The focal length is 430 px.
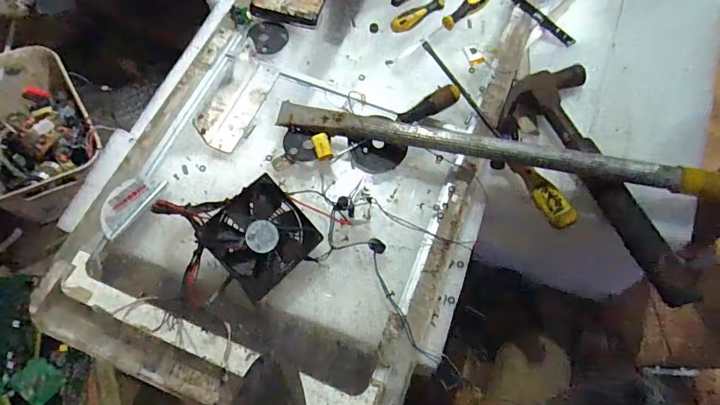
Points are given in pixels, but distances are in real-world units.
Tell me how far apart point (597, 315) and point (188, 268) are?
2.050 feet

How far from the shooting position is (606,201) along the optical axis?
1.547ft

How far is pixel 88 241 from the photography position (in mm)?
476

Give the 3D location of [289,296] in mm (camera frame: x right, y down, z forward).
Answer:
(-74, 100, 453)

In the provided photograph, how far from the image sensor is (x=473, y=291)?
77.4cm

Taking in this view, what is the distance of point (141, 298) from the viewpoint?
45.1 cm

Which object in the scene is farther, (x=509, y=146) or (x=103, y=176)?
(x=103, y=176)

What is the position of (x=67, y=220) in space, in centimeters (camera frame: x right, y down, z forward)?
(-34.2, 2.1, 50.1)

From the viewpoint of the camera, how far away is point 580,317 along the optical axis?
69.9cm

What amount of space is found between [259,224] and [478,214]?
0.833ft

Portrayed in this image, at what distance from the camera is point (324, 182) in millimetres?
490

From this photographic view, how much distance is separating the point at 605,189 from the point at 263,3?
0.484 metres

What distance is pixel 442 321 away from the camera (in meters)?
0.459

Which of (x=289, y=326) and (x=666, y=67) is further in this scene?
(x=666, y=67)

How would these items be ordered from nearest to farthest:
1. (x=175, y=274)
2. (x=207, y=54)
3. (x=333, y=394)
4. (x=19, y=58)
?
(x=333, y=394), (x=175, y=274), (x=207, y=54), (x=19, y=58)

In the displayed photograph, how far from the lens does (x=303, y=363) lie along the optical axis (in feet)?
1.411

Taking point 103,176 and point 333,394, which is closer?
point 333,394

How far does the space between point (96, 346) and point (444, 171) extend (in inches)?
16.52

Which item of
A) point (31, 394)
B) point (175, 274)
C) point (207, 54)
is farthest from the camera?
point (31, 394)

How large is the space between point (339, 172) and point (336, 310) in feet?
0.514

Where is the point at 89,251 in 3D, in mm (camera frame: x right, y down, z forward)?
(-298, 54, 471)

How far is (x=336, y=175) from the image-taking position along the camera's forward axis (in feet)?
1.627

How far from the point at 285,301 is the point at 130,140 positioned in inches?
11.46
